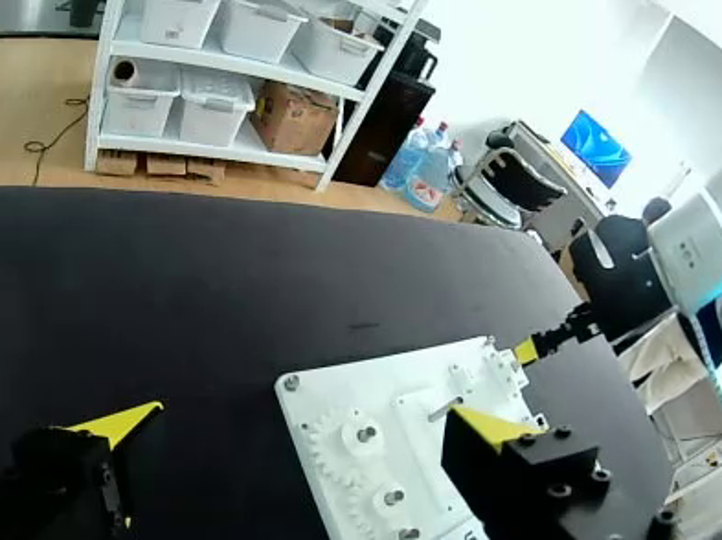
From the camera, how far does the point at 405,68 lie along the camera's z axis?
165.0 cm

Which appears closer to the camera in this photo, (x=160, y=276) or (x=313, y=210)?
(x=160, y=276)

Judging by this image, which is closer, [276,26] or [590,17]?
[276,26]

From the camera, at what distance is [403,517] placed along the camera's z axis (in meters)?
0.258

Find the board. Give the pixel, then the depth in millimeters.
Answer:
[335, 408], 301 millimeters

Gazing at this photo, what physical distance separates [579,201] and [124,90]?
269.9 cm

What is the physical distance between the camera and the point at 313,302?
1.239 feet

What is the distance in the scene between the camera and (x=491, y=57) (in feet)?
7.156

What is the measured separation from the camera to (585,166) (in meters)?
2.614

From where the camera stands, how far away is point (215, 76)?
1380 millimetres

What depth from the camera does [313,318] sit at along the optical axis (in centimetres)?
36.3

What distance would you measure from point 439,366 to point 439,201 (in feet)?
5.826

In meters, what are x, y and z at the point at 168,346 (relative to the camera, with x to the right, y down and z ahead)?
(-0.145, 0.059, 0.263)

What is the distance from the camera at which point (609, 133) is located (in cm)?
242.1

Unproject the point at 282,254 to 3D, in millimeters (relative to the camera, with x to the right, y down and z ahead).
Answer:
(-83, -16, 400)

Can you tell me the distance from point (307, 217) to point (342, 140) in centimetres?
129.8

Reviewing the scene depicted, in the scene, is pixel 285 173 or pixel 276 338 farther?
pixel 285 173

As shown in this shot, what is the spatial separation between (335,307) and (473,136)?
2.593 m
